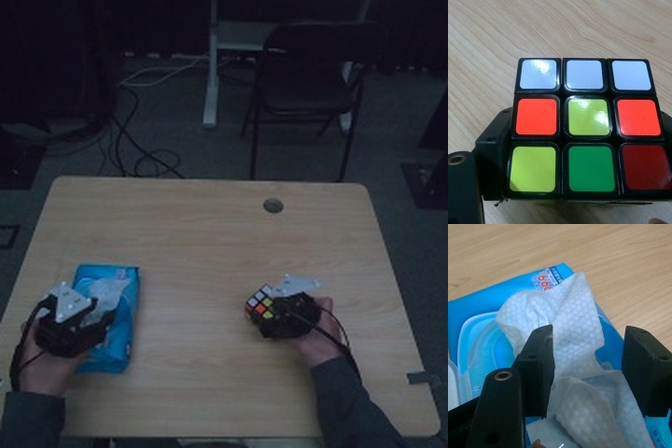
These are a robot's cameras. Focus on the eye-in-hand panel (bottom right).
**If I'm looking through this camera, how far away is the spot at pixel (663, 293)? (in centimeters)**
About 23.4 centimeters.

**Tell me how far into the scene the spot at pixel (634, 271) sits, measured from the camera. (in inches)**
Looks like 10.2 inches.

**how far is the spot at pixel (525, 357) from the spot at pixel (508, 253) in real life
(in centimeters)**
roughly 27.4 centimeters

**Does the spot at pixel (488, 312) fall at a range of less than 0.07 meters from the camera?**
Nope.

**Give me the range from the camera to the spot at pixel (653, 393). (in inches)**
The depth is 3.0 inches.

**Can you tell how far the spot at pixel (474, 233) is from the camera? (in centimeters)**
The camera is 34.7 centimeters from the spot at pixel (474, 233).

